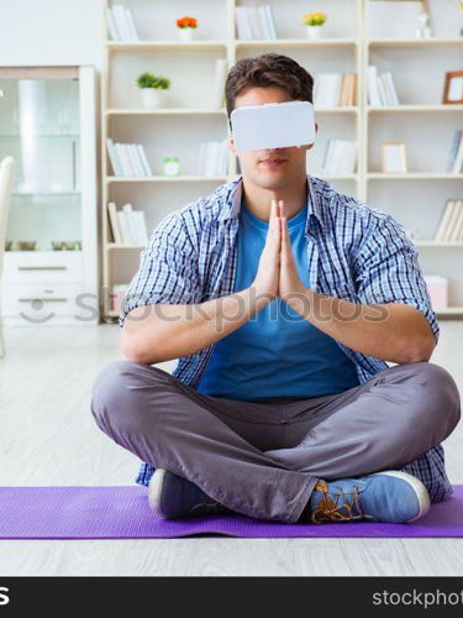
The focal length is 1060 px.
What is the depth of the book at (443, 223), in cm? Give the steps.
Opposite edges: (451, 200), (437, 241)
Actual size ≈ 25.8 cm
Size in pixels = √((451 − 437)² + (241 − 200)²) = 43 px
Depth = focal length × actual size / size in pixels = 1060 × 25.8 / 43 = 636.0 cm
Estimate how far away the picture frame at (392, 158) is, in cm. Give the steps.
Opposite edges: (394, 142), (394, 174)
Actual size ≈ 19.0 cm
Size in pixels = 174 − 142 = 32 px
Depth = focal length × actual size / size in pixels = 1060 × 19.0 / 32 = 629.4 cm
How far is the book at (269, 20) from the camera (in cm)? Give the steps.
Opposite edges: (266, 5), (272, 39)
Actual size ≈ 20.9 cm
Size in pixels = √((272 − 266)² + (39 − 5)²) = 35 px
Depth = focal length × actual size / size in pixels = 1060 × 20.9 / 35 = 633.0 cm
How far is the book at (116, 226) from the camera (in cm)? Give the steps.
Opposite edges: (112, 202), (119, 244)
Actual size ≈ 25.8 cm
Size in pixels = √((119 − 112)² + (244 − 202)²) = 43 px
Depth = focal length × actual size / size in pixels = 1060 × 25.8 / 43 = 636.0 cm
